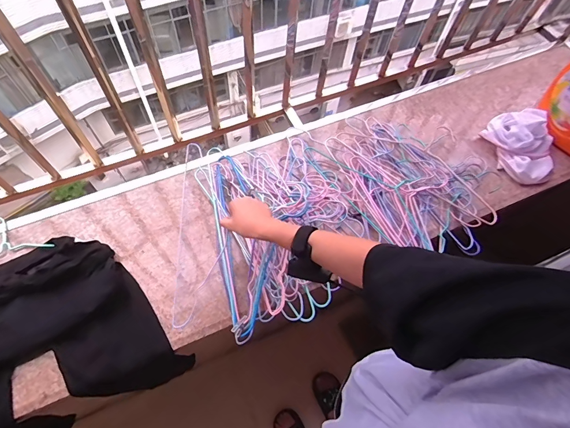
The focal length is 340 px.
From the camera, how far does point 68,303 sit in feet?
2.124

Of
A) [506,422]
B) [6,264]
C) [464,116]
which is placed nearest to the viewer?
[506,422]

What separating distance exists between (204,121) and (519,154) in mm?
829

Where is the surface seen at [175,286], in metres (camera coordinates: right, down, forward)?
(-0.241, 0.158, 0.720)

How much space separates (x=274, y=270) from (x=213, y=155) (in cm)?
34.5

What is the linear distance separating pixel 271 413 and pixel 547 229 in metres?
1.129

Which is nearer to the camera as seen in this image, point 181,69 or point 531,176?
point 181,69

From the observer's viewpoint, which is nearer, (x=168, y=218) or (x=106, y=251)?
(x=106, y=251)

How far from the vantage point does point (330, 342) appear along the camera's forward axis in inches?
52.49

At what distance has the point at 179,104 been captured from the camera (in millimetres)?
864

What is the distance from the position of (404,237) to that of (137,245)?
2.018ft

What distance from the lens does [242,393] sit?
1282 millimetres

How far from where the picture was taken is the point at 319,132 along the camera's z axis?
3.138 ft

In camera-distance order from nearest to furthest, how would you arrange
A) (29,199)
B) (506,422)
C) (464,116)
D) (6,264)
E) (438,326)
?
(506,422)
(438,326)
(6,264)
(29,199)
(464,116)

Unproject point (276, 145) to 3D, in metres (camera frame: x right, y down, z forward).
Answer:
(-0.027, -0.187, 0.919)

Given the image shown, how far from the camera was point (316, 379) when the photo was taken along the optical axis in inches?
50.46

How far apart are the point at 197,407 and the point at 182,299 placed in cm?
81.8

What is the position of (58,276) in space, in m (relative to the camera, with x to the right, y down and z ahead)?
(-0.477, 0.132, 0.672)

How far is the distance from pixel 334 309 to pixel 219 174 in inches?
31.14

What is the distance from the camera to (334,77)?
1.026m

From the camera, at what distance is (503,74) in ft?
3.560

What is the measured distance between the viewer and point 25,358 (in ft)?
2.027

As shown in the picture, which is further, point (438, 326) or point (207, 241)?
point (207, 241)
